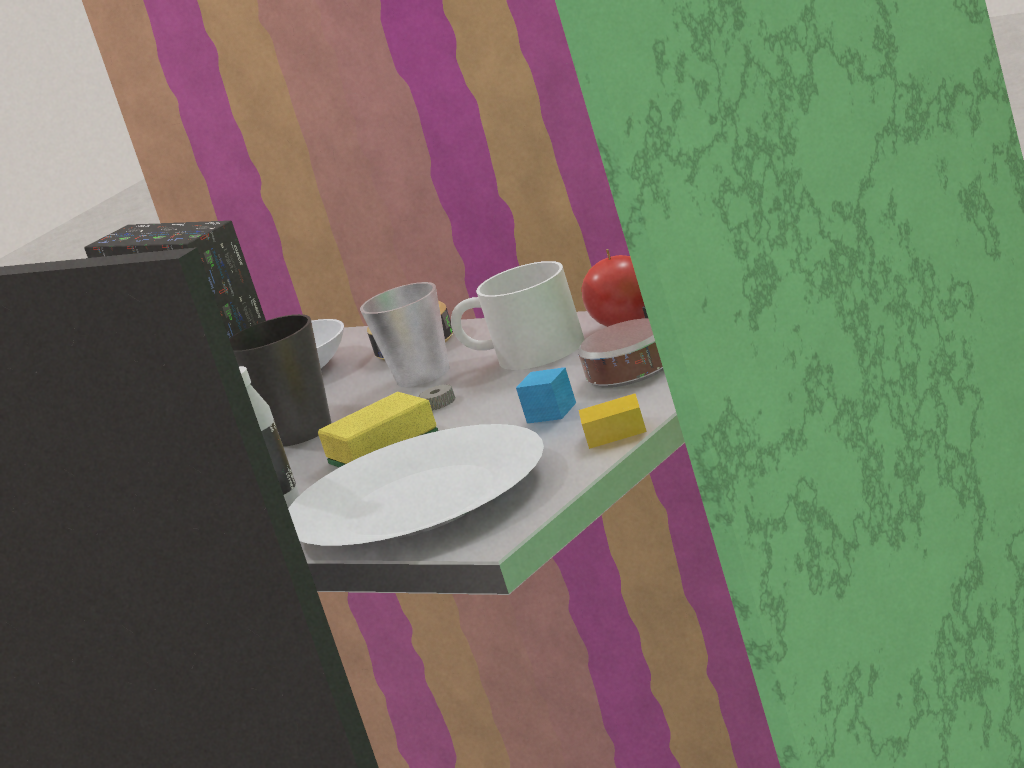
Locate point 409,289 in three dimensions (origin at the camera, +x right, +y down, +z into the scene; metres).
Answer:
(-0.102, -0.094, 2.582)

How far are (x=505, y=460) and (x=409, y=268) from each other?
894mm

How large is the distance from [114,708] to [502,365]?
2.058 ft

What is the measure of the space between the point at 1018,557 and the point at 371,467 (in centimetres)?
57.1

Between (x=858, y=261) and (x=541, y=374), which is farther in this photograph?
(x=541, y=374)

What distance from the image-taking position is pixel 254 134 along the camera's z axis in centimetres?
316.2

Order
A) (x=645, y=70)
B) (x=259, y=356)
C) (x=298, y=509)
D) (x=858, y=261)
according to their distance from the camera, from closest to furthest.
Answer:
(x=645, y=70) < (x=858, y=261) < (x=298, y=509) < (x=259, y=356)

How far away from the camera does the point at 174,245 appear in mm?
2489

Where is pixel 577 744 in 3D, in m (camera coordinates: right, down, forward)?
(0.083, 0.456, 3.300)

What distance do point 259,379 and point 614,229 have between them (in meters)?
0.60

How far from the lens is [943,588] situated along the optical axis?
2.14 meters

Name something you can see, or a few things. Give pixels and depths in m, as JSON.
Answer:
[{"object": "mug", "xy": [525, 316], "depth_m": 2.479}, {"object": "plate", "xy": [415, 484], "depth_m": 2.276}]

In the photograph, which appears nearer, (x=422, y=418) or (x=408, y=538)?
(x=408, y=538)

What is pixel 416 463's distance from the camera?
2.31m

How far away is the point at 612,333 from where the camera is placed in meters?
2.41

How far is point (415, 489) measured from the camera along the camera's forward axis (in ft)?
7.43

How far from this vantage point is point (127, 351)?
6.085 feet

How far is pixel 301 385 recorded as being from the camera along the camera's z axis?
8.106ft
